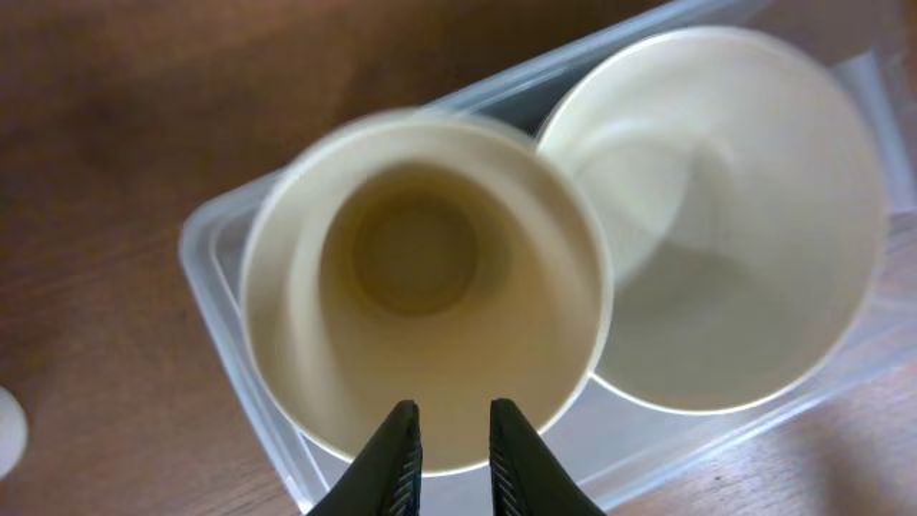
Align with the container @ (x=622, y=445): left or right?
right
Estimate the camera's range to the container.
around 12.1 inches
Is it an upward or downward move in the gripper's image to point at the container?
down
